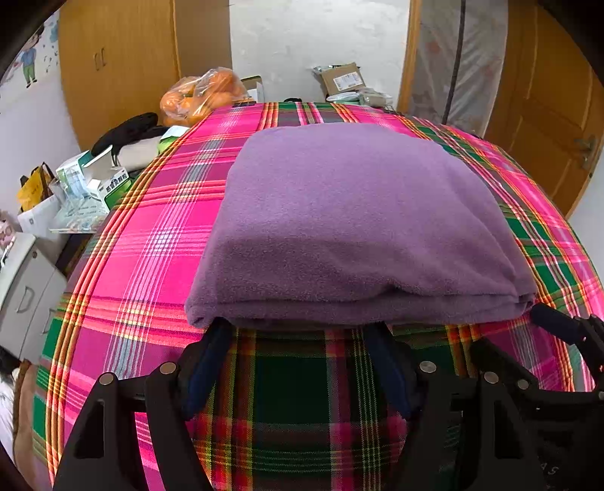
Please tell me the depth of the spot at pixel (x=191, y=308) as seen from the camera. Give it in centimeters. 9.5 centimeters
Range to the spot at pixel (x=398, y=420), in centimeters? 8.9 centimeters
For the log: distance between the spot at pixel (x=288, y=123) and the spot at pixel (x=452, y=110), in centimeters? 163.5 centimeters
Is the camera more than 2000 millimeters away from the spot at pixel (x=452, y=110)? No
